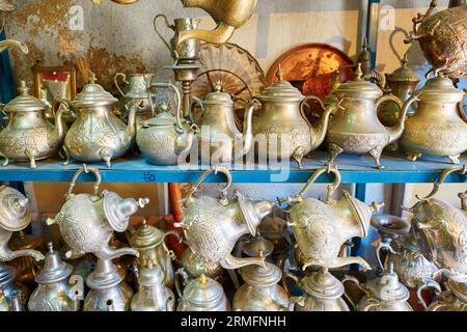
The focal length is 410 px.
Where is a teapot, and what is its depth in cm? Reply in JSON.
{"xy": [362, 119], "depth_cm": 103.1}
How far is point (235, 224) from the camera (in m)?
1.027
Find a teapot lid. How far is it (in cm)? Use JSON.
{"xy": [281, 90], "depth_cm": 102.9}
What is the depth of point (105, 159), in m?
1.045
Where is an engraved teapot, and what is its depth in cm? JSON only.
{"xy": [328, 224], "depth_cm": 98.8}
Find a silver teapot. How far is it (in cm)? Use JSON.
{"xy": [224, 230], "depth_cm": 101.4}
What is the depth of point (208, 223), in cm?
100.3
